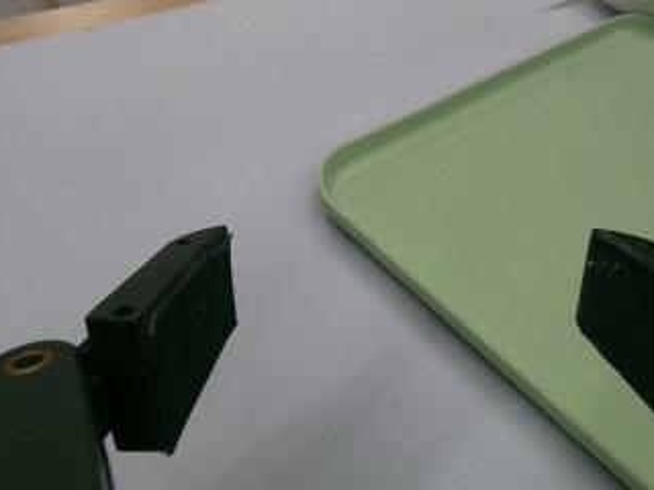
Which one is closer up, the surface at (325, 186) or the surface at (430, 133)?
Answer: surface at (325, 186)
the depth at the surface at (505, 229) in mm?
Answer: 214
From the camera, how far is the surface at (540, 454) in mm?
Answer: 149
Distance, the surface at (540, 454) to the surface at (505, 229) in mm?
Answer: 105
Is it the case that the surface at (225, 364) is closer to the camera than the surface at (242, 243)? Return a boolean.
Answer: True
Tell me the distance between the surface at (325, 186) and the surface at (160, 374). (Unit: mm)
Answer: 162
